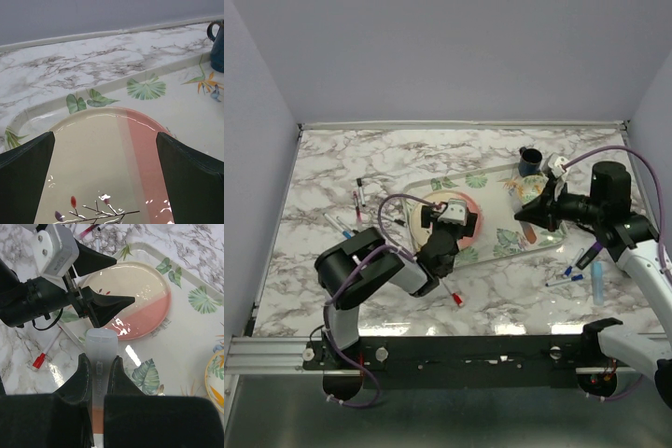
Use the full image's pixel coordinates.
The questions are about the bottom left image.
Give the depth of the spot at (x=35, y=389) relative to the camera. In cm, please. 38.3 centimetres
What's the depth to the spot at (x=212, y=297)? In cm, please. 40.9 centimetres
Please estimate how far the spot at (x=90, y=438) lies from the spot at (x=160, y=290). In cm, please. 39.3 centimetres
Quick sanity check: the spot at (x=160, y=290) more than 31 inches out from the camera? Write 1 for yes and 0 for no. 0
